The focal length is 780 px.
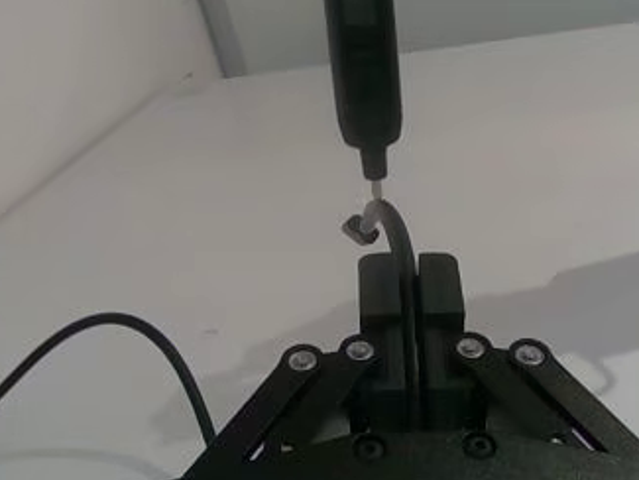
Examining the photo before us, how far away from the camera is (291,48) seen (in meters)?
0.937

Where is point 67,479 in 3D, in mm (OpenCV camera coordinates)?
(-115, 110, 375)

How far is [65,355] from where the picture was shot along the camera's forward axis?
1.549 ft

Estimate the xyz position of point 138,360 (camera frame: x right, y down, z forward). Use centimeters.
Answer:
(-10.2, 6.8, 45.6)

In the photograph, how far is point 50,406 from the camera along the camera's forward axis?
42.8 cm

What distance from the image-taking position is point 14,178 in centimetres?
67.1

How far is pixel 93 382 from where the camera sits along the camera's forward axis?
1.457 feet

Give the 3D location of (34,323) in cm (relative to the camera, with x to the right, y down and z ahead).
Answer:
(-18.1, 5.2, 51.2)

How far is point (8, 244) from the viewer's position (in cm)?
62.9

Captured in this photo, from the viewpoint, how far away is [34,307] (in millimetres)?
532

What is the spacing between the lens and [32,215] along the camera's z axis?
673mm

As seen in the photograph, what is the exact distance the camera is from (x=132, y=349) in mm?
468
